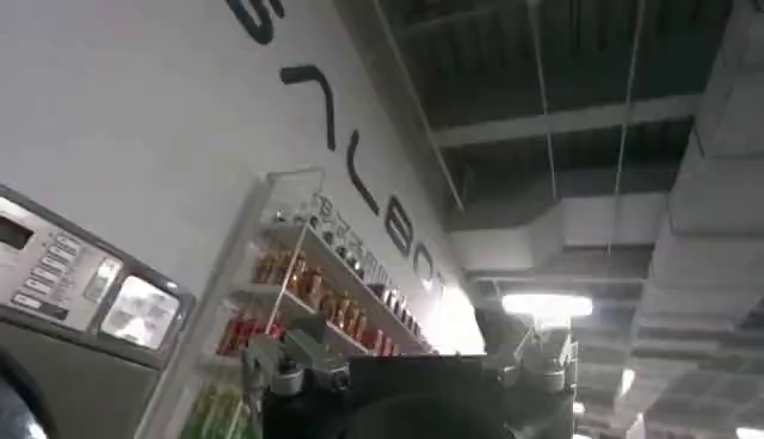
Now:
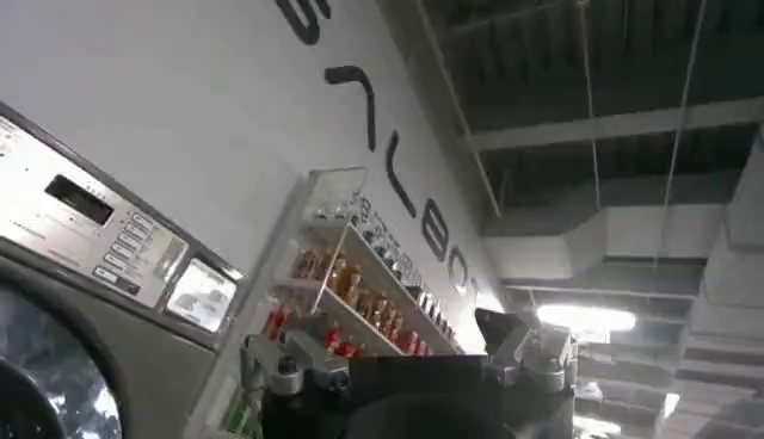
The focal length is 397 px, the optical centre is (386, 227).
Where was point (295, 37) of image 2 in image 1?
[247, 36]
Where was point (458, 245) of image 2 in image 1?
[423, 240]
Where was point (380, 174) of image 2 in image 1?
[340, 174]
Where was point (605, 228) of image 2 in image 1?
[563, 219]
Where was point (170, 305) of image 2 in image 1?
[104, 327]
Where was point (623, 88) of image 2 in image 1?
[574, 85]
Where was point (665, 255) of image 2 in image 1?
[617, 243]
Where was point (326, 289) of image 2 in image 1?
[286, 292]
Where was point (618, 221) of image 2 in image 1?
[575, 211]
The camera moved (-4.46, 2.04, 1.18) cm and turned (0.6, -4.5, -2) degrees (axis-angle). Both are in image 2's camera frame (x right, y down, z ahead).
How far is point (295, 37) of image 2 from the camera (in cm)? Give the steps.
Match in image 1: (247, 36)
Lens distortion: small
Without the rotation = (247, 36) rotated by (-0.6, 4.5, 2) degrees = (288, 41)
Parallax in x = 288 - 295 = -7 px, too small to triangulate
Depth ~ 206.8 cm
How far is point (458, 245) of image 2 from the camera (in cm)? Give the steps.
Match in image 1: (423, 240)
Lens distortion: small
Without the rotation = (423, 240) rotated by (-0.6, 4.5, 2) degrees = (454, 246)
Parallax in x = 454 - 458 = -4 px, too small to triangulate
Depth ~ 425.0 cm
